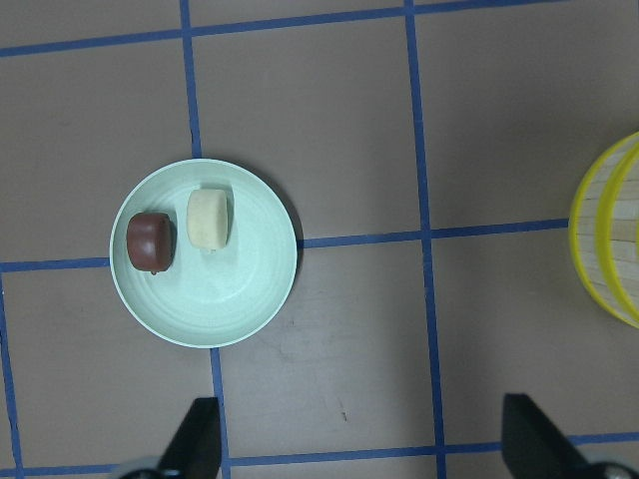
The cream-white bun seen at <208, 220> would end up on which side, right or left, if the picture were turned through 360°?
Left.
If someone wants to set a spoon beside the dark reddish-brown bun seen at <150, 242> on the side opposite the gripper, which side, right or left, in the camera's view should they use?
Left.
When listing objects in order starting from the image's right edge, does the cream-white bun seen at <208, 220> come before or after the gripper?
After.
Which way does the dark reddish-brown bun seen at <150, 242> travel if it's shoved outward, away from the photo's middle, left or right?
Left.
